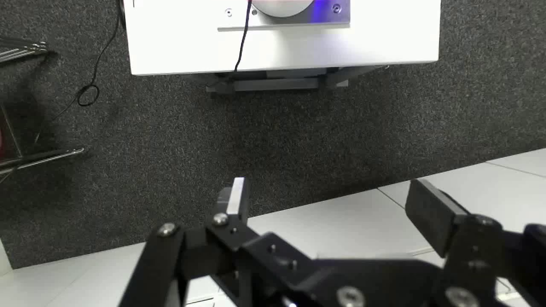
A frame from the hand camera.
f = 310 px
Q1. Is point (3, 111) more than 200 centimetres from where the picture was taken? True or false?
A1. False.

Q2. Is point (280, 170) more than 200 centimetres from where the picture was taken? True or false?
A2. False.

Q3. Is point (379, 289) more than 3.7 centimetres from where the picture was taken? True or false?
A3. True.

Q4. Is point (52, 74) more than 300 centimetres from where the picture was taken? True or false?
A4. False.

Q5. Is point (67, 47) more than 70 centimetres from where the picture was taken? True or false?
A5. True.

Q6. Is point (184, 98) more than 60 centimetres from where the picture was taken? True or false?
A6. True.

